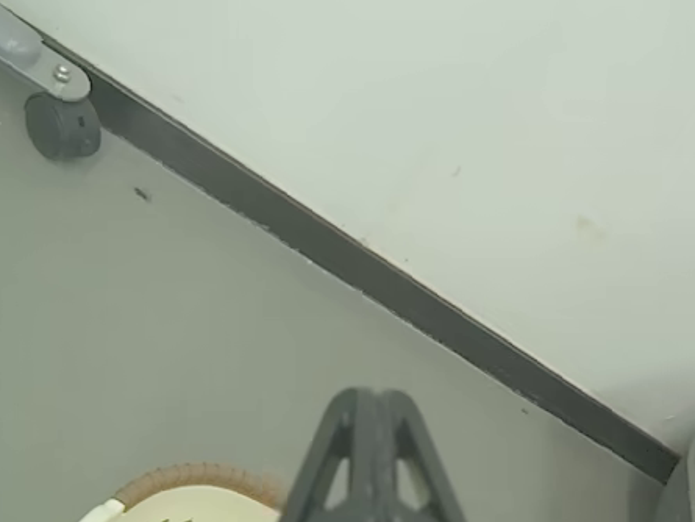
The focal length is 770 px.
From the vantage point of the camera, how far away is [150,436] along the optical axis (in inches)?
23.37

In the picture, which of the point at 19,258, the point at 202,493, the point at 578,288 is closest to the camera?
the point at 202,493

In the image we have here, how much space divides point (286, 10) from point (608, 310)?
0.415 m

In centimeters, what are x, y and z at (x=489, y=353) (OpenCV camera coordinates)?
(15.9, 10.3, 83.7)

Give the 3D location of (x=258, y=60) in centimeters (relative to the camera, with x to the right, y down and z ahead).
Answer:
(-7.7, -17.3, 70.4)

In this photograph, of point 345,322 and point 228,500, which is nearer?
point 228,500

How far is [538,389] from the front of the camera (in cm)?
84.9

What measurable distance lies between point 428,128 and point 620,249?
213 millimetres

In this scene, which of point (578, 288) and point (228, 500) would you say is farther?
point (578, 288)

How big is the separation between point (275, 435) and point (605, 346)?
1.205 ft

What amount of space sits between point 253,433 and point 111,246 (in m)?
0.213

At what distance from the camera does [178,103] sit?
29.58 inches

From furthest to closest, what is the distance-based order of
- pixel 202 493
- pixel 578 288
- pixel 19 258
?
pixel 578 288
pixel 19 258
pixel 202 493

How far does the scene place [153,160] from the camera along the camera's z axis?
2.580ft

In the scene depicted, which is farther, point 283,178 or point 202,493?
point 283,178

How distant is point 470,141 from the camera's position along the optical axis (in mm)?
698

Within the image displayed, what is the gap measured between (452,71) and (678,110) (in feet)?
0.612

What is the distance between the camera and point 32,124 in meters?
0.717

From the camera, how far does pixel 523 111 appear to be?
67.0 cm

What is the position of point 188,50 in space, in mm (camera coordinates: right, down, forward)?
(-140, -184, 715)

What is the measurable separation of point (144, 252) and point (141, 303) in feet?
0.195

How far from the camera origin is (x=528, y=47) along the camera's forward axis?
2.088 ft

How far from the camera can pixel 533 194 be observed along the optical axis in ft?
2.335
